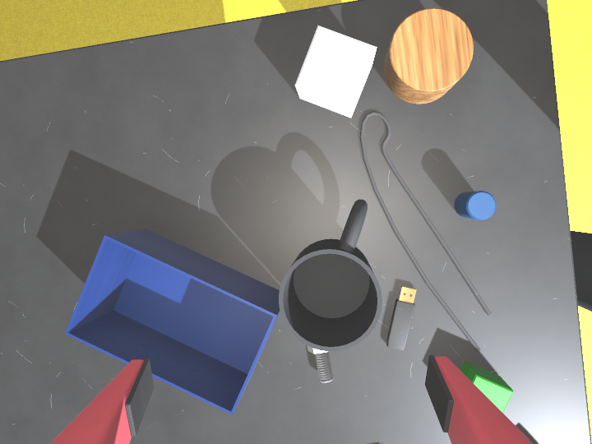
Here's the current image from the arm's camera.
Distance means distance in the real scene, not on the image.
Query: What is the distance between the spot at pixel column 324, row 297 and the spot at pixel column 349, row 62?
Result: Roughly 7.3 in.
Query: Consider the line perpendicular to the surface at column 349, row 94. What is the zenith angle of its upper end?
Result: Roughly 0°.
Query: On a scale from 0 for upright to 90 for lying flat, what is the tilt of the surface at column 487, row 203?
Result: Roughly 90°.
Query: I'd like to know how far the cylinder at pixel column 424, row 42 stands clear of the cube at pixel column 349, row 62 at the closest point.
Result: Roughly 0.4 in.
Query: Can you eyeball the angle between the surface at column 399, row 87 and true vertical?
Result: Roughly 0°.
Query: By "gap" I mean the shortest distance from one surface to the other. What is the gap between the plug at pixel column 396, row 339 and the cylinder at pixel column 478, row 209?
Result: Roughly 2.7 in.
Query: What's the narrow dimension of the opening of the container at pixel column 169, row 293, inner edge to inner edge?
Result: Roughly 3.0 in.
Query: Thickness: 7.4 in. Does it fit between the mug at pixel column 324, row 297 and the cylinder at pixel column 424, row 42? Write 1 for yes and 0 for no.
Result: 0
